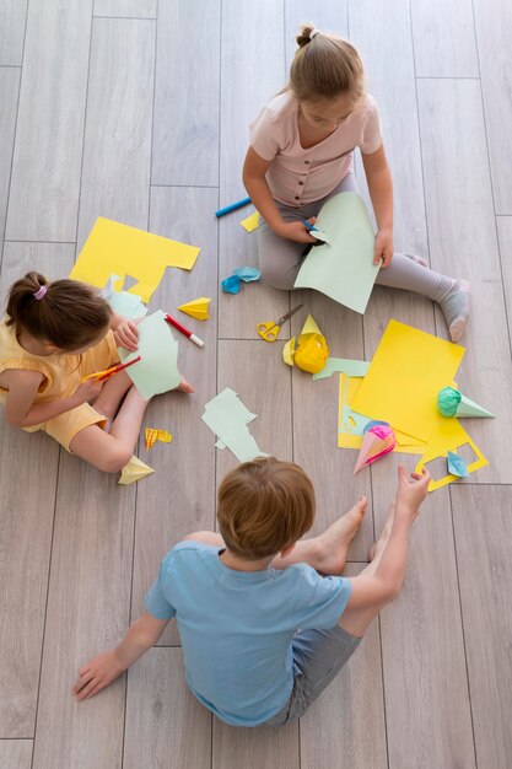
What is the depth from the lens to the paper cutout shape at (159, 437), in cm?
147.4
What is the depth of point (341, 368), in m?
1.550
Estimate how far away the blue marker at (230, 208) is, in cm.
166.8
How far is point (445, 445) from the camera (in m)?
1.498
